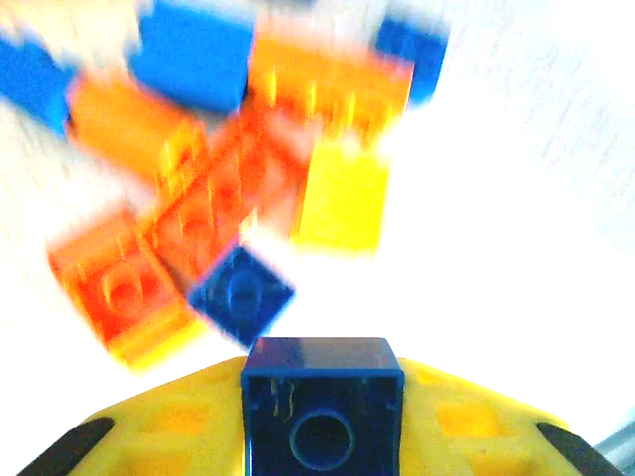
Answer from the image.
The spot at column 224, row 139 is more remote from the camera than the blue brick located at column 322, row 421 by 0.073 m.
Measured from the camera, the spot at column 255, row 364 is 0.076 m away.
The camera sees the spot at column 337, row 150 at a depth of 0.148 m.
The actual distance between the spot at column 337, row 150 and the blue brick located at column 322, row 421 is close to 0.100 m.
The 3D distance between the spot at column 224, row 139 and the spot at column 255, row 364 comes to 0.100 m.
